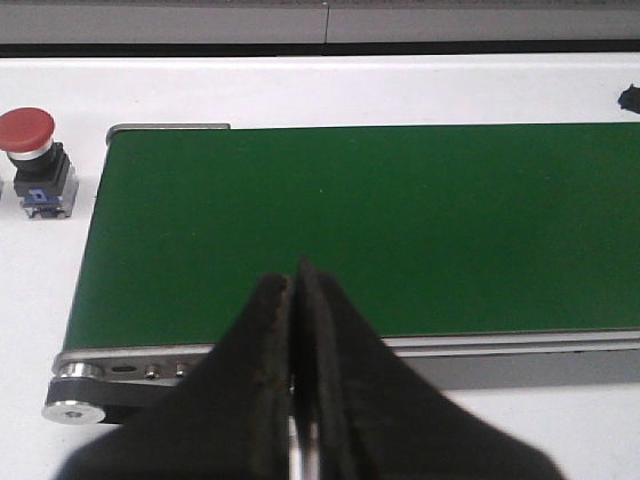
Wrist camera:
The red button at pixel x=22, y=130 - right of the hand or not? no
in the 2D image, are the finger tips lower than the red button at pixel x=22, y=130 Yes.
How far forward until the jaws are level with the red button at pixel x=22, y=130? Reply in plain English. About 24.6 cm.
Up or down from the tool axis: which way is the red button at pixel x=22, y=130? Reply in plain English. The gripper should go down.
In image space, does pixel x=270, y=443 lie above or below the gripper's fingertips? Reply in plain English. Pixel x=270, y=443 appears below the gripper's fingertips in the picture.
